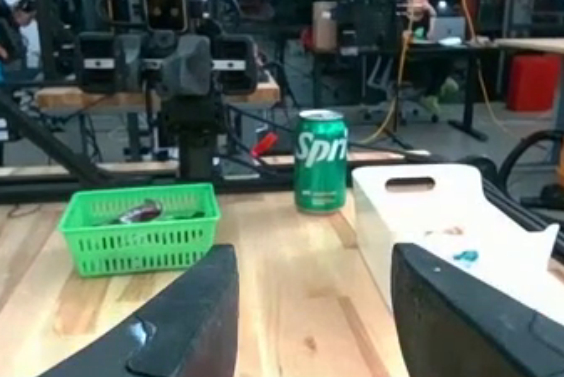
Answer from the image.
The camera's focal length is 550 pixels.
In a right-to-left scan of the image, is the green basket at (166, 243) met after or before the midpoint? After
If you cut the picture in two and binned the half without the green basket at (166, 243), which half, left or right, did you bin? Right
